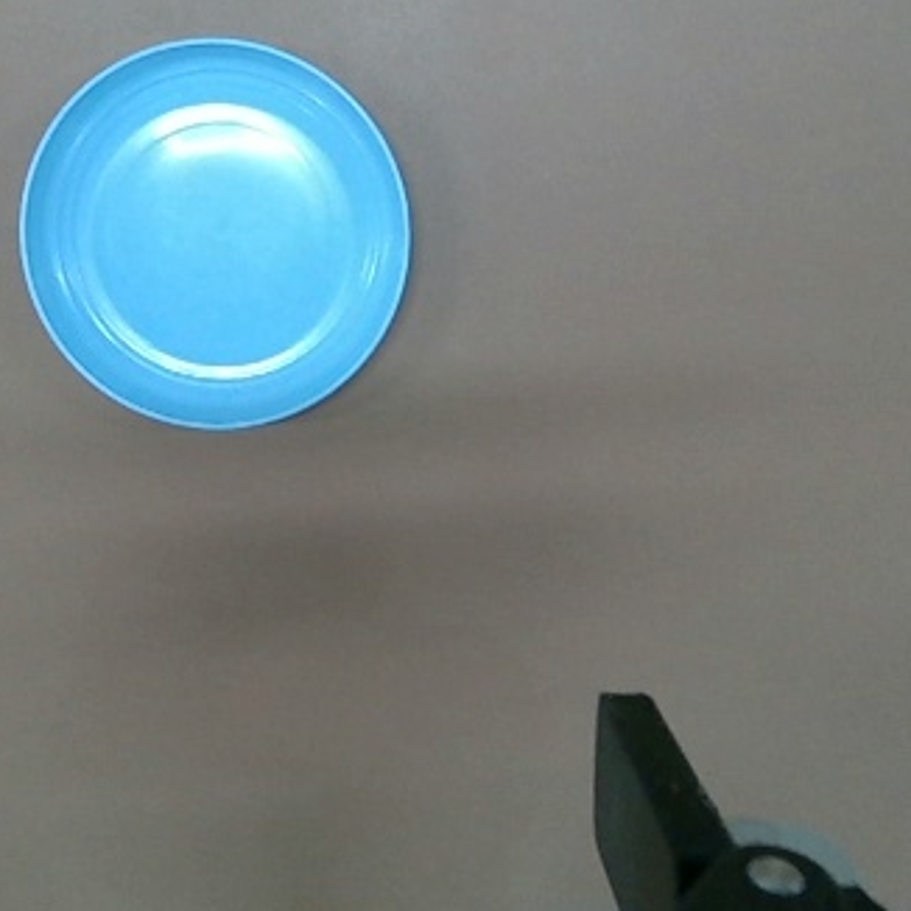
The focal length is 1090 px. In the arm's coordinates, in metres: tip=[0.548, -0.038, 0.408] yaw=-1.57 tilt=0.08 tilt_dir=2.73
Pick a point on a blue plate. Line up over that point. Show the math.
Blue plate: pixel (213, 219)
Where the gripper would land: (353, 306)
Offset right in the picture ≈ -0.072 m
Offset up in the picture ≈ 0.046 m
Picture right, in the arm's axes = (cos(yaw), sin(yaw)) = (cos(-1.57), sin(-1.57)) = (0.001, -1.000)
Picture up, in the arm's axes = (-sin(yaw), cos(yaw)) = (1.000, 0.001)
Move = offset right * picture right + offset up * picture up = -0.072 * (0.001, -1.000) + 0.046 * (1.000, 0.001) = (0.046, 0.072) m
New position = tip + move = (0.548, -0.038) + (0.046, 0.072) = (0.594, 0.034) m
Length of the move = sqrt(0.046^2 + 0.072^2) = 0.085 m
Lined up to begin with (within 0.02 m)? 0.085 >= 0.02, so no
